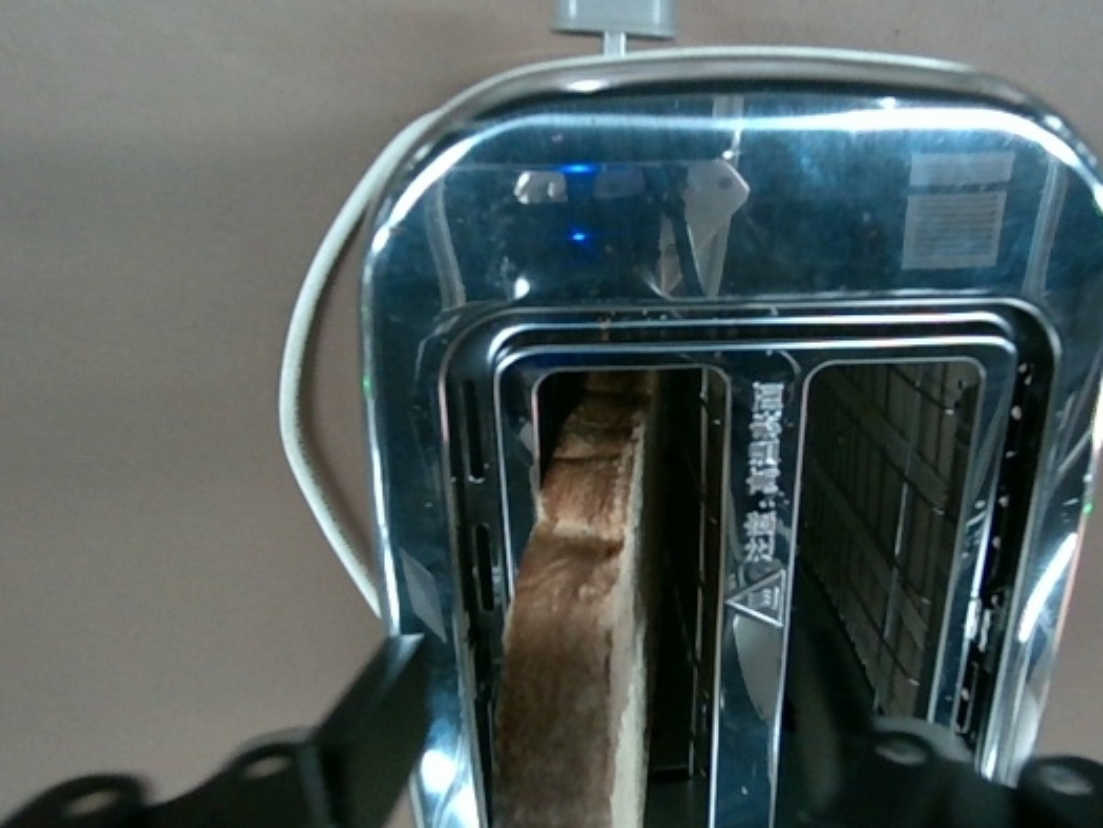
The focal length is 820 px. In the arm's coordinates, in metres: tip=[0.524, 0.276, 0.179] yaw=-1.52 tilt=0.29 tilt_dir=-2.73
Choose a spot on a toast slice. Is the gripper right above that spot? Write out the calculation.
Toast slice: at (576, 654)
Where the gripper would land: (615, 665)
Gap right in the picture ≈ -0.007 m
Gap up in the picture ≈ 0.025 m
Picture right, in the arm's axes = (cos(yaw), sin(yaw)) = (cos(-1.52), sin(-1.52)) = (0.051, -0.999)
Picture up, in the arm's axes = (-sin(yaw), cos(yaw)) = (0.999, 0.051)
Move = gap right · picture right + gap up · picture up = -0.007 · (0.051, -0.999) + 0.025 · (0.999, 0.051) = (0.025, 0.008) m
New position = tip + move = (0.524, 0.276) + (0.025, 0.008) = (0.549, 0.284) m
Distance to move = √(0.025² + 0.008²) = 0.026 m
Lined up (within 0.02 m)? 0.026 ≥ 0.02, so no
